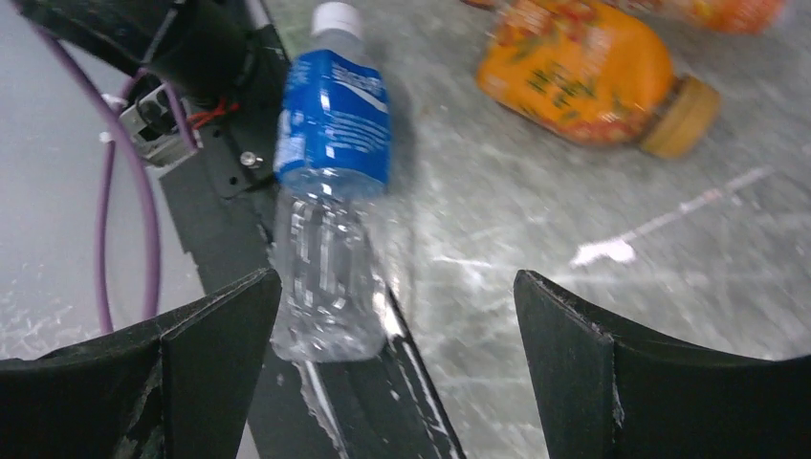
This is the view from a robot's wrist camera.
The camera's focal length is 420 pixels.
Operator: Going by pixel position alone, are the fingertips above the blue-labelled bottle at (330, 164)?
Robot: No.
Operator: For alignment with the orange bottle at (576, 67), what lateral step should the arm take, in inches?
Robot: My estimate is 3.3 in right.
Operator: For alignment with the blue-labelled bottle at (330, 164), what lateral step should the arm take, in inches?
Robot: My estimate is 1.5 in left.
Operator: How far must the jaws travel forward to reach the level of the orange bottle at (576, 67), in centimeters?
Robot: 10.6 cm or so.
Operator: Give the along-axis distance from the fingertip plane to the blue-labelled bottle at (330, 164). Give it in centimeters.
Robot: About 8.2 cm, forward only.
